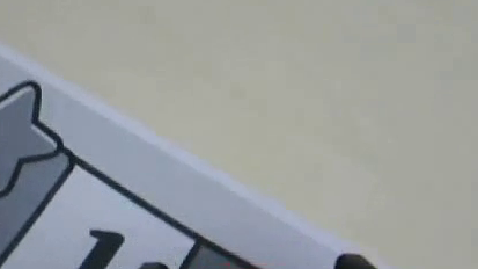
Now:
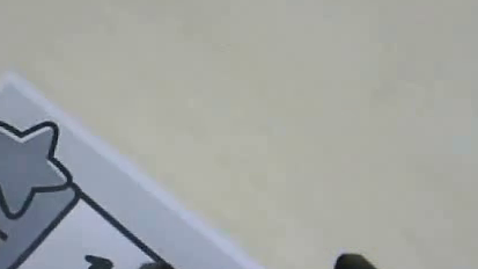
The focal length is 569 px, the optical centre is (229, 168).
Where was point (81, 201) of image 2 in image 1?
[77, 167]
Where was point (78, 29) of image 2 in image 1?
out of view
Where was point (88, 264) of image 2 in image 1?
[94, 241]
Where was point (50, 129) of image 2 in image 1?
[31, 89]
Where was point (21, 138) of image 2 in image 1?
out of view
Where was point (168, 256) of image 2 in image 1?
[186, 220]
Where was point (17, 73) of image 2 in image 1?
out of view
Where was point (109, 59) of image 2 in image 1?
[91, 0]
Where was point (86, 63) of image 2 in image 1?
[65, 8]
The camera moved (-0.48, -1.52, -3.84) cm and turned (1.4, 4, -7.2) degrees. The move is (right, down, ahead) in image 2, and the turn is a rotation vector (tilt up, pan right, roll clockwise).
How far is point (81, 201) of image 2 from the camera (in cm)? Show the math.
Match in image 1: (77, 167)
Lens distortion: small
With the camera's turn undone = (77, 167) rotated by (-1.4, -4, 7.2) degrees = (34, 159)
Parallax in x = 34 − 81 = -47 px
Pixels from centre = 34 − 229 = -195 px
Depth = (focal length × move right − pixels from centre × move ahead) / parallax = (569 × (-0.48) − (-195) × (-3.84)) / (-47) = (-273.12 − 748.8) / (-47) = -1021.92 / (-47) = 21.7 cm
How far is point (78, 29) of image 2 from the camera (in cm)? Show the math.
Match in image 1: out of view, so can't triangulate
Estimated depth ≈ 23.9 cm
